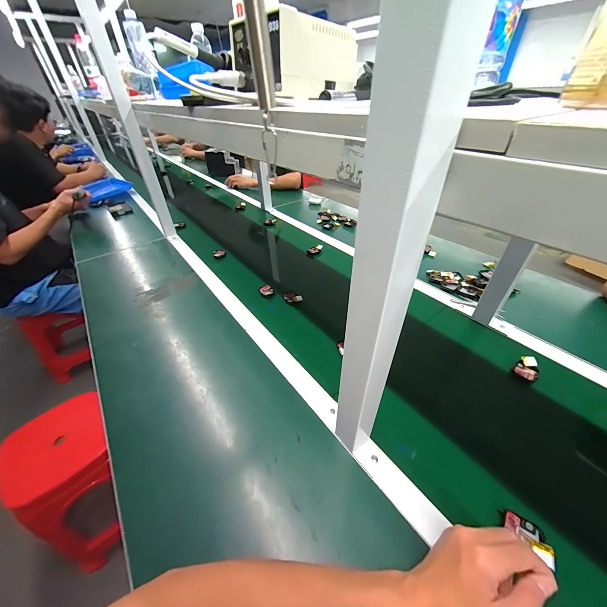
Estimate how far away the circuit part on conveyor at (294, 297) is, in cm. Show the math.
Edges: (283, 298), (303, 298)
True span: about 5.3 cm
Span in pixels = 303 - 283 = 20 px
Focal length: about 260 px
Distance = focal length * true span / span in pixels = 260 * 5.3 / 20 = 68.9 cm
